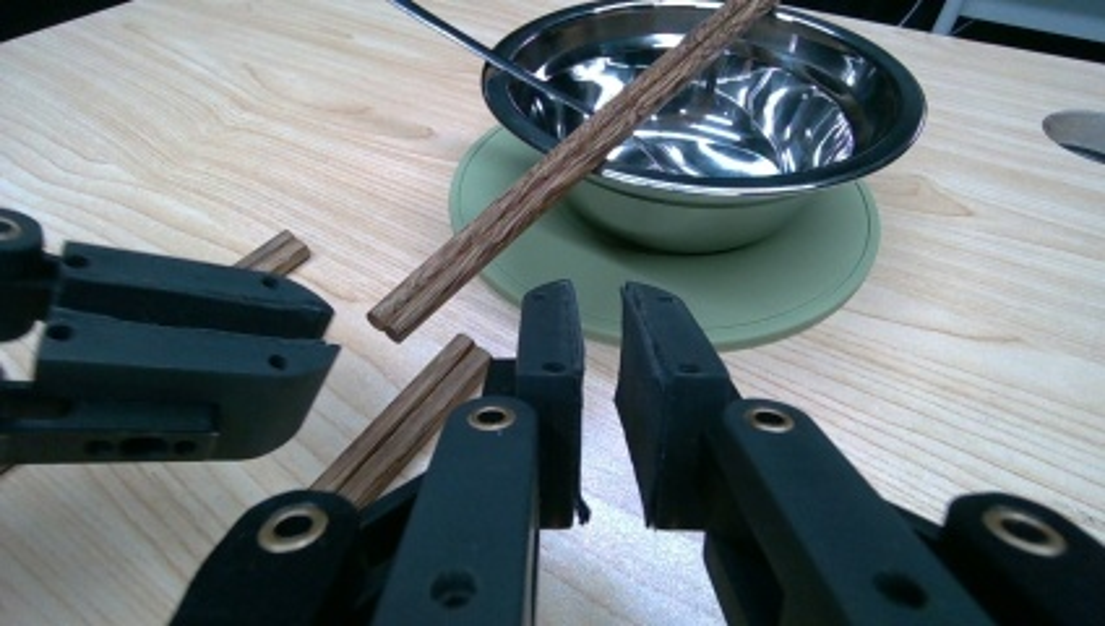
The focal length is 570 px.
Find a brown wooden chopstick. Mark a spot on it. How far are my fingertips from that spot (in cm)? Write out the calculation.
Where the fingertips would meet: at (596, 345), depth ≈ 11.2 cm
Brown wooden chopstick: at (381, 449), depth ≈ 14.4 cm
Forward = object depth - fingertip depth = 14.4 - 11.2 = 3.2 cm
Right of the fingertips ≈ -5.2 cm
Down from the fingertips ≈ 2.8 cm
Total distance = sqrt(forward^2 + right^2 + down^2) = sqrt(3.2^2 + (-5.2)^2 + 2.8^2) = 6.7 cm
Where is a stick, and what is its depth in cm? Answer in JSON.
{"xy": [462, 256], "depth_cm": 11.6}
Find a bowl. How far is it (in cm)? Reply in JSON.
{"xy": [798, 113], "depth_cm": 20.6}
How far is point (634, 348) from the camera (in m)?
0.081
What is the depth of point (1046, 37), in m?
1.499
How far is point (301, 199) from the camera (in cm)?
22.7
